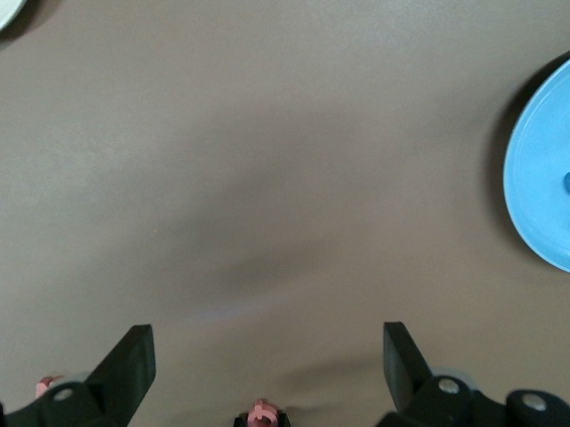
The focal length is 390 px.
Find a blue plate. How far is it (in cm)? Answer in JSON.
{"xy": [560, 162], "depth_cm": 31.4}
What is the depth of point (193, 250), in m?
0.358
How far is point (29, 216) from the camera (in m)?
0.356
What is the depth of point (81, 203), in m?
0.350
